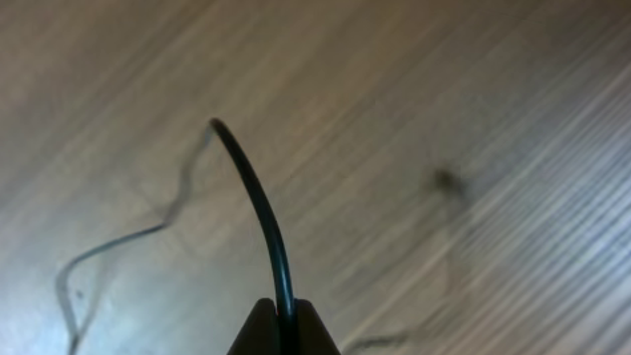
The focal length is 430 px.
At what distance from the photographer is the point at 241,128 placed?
333 millimetres

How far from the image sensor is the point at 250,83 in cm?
33.2

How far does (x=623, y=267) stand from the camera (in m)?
0.33

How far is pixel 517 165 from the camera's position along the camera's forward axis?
0.33 m

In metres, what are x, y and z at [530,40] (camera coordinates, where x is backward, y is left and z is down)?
(-0.325, -0.158, -0.102)

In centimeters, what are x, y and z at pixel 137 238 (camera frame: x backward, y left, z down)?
(-33.8, 14.3, 4.9)

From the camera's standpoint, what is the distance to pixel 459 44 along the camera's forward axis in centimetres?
32.7

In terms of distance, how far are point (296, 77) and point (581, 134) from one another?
0.702 feet

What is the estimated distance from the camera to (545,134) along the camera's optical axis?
0.33 meters

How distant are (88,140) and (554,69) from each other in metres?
0.36

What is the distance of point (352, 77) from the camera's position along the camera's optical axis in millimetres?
330

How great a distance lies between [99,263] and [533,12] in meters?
0.39

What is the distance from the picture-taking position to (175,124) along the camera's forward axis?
33.5 centimetres

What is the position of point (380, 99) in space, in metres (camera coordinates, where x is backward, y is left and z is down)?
(-0.330, -0.048, -0.060)

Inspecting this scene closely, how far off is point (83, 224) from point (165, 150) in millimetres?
92

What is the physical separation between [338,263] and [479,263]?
0.10 m

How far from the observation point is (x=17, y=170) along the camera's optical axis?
340mm

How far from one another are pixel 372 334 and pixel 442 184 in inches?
4.95
